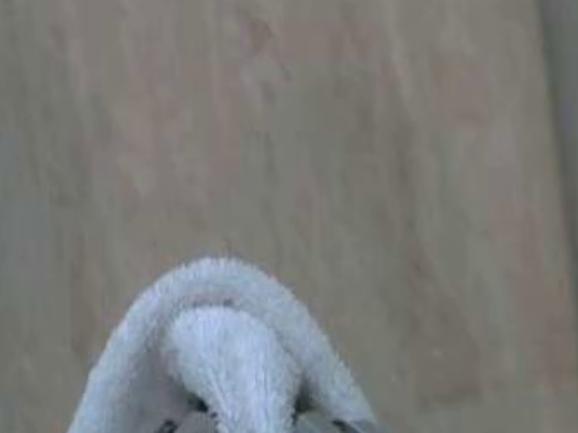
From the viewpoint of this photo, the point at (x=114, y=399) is 0.179 meters away.
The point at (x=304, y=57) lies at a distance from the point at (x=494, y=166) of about 0.104 meters.
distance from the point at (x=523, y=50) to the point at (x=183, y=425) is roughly 0.228 meters
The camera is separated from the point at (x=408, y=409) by 0.293 meters.
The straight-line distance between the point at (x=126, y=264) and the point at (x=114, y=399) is 0.101 meters.
